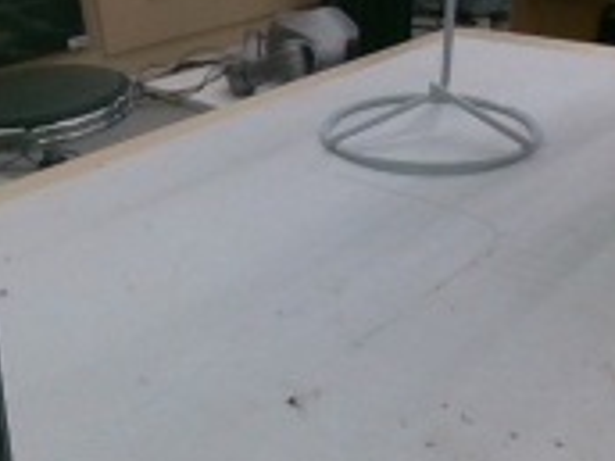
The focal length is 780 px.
Q1. Work out how far point (x=119, y=5) is from the camera's viewpoint. Use mm. Digits only.
A1. 2954

Q2. Work out how far point (x=498, y=298) is from the camera's viewpoint. Use mm. Digits only.
A2. 327

Q3. Work out how far point (x=176, y=373) is from the camera's viewpoint. Use mm. Digits only.
A3. 288

Q4. Work out how far point (x=398, y=326) is from the camera's viewpoint. Use mm. Digits only.
A4. 310

